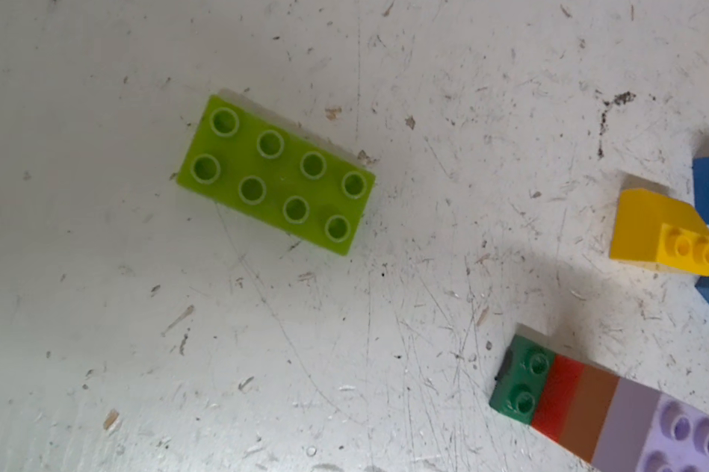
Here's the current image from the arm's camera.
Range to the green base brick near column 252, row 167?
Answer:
17.4 centimetres
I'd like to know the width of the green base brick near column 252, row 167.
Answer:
3.0 centimetres
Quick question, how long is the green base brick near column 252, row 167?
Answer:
6.2 centimetres
